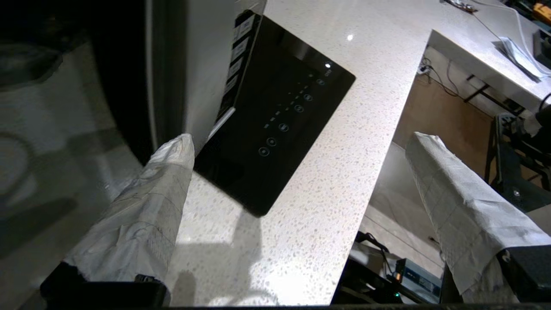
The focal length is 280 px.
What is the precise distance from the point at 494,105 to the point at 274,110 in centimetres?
241.3

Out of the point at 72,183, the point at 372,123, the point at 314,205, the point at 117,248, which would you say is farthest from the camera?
the point at 372,123

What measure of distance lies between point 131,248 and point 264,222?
0.746ft

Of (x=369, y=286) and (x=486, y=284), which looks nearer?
(x=486, y=284)

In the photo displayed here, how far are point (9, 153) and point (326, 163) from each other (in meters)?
0.322

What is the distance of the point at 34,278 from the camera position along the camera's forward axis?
212mm

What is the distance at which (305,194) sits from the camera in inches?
12.84

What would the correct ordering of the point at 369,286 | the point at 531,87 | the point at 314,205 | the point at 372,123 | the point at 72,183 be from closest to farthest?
the point at 72,183, the point at 314,205, the point at 372,123, the point at 531,87, the point at 369,286

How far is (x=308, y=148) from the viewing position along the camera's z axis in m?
0.354

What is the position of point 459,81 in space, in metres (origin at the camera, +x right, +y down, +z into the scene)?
(1.392, -0.594, 2.090)

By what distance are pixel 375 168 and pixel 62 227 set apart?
35.0 centimetres

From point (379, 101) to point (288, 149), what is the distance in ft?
0.684

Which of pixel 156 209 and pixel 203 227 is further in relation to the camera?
pixel 203 227

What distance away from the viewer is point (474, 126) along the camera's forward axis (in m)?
1.876

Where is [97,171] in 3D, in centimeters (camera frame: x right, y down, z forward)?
(-16.9, 1.2, 26.4)

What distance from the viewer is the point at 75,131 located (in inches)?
10.85

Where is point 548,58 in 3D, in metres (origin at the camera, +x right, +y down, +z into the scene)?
(0.774, -0.287, 0.781)

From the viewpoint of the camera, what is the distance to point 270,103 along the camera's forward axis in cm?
37.1

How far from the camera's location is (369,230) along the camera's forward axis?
125.4cm

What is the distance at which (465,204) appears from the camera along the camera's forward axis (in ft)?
0.272

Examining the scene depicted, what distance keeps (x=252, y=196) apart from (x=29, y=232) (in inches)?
7.55

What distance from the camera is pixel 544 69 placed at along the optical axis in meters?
0.736

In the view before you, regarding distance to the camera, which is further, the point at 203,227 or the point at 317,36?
the point at 317,36
